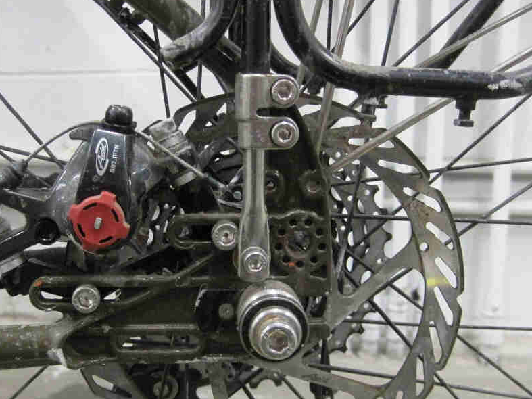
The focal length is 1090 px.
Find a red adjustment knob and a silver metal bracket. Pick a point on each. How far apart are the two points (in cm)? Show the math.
Red adjustment knob: at (99, 222), depth ≈ 43.0 cm
Silver metal bracket: at (255, 160), depth ≈ 41.5 cm
Offset across the image ≈ 6.5 cm
Depth offset = 43.0 − 41.5 = 1.5 cm
Distance = √(offset across the image² + depth offset²) = √(6.5² + 1.5²) = 6.7 cm
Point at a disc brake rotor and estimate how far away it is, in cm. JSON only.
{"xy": [342, 306], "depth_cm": 46.7}
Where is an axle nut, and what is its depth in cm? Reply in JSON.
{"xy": [272, 320], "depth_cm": 42.9}
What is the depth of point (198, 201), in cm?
46.2
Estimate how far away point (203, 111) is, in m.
0.50
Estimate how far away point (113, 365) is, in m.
0.46
